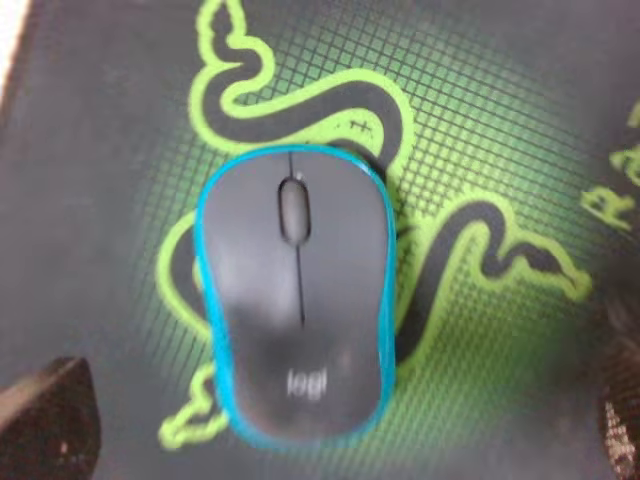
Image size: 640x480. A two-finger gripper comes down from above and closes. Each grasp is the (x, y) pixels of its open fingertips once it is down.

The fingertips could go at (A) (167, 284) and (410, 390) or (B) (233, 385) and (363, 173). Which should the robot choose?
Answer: A

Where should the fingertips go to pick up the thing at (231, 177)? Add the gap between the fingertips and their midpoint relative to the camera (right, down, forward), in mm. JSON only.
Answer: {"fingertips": [[167, 282], [422, 283]], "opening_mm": 78, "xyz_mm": [-9, 12, 186]}

